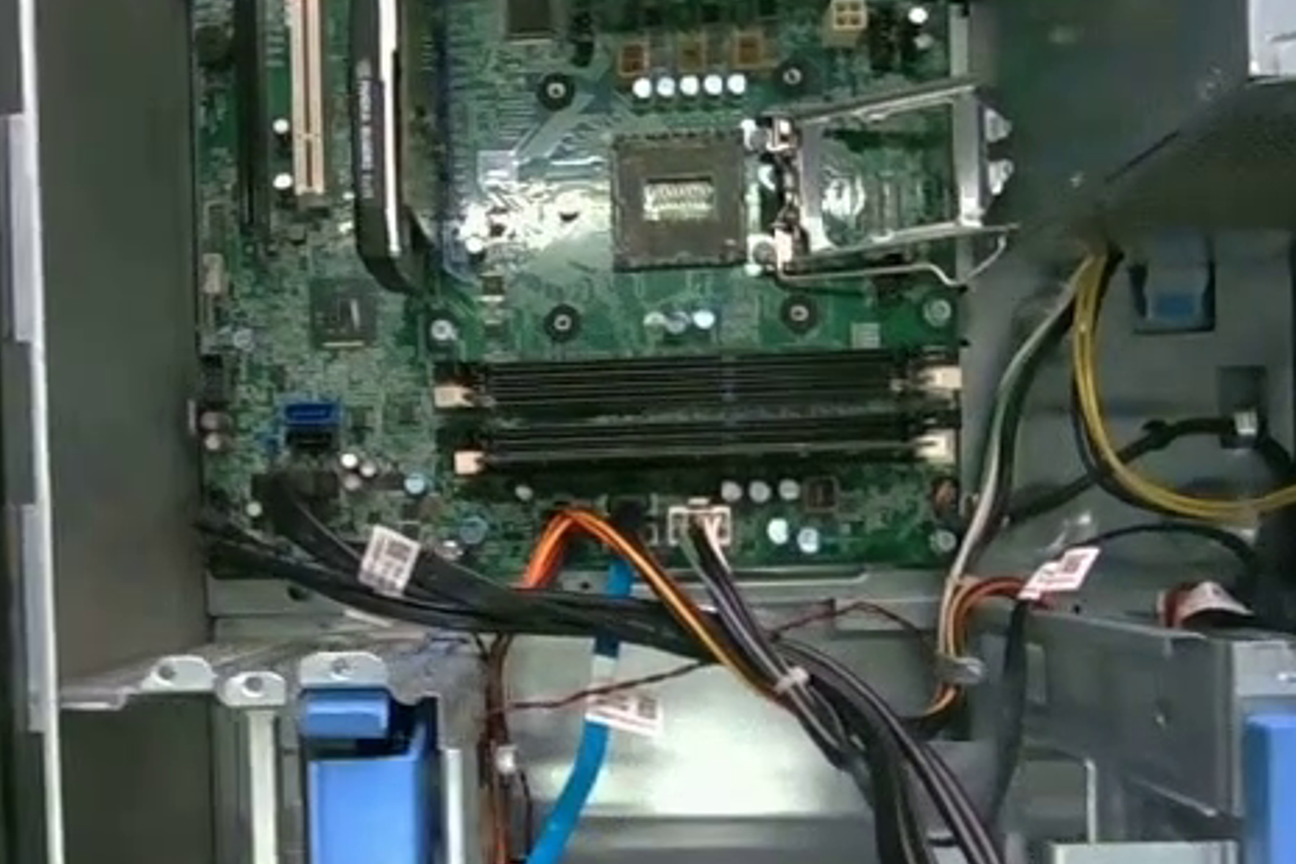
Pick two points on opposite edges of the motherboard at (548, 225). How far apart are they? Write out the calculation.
True size ≈ 24.7 cm
Edges: (202, 225), (985, 225)
Size in the image = 985 - 202 = 783 px
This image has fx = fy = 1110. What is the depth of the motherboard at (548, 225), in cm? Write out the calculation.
Distance = focal length * true size / size in the image = 1110 * 24.7 / 783 = 35.0 cm
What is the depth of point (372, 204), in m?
0.293
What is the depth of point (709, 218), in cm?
35.2
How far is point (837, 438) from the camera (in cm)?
34.4
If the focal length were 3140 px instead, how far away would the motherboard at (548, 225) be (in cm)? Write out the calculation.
Distance = focal length * true size / size in the image = 3140 * 24.7 / 783 = 99.1 cm
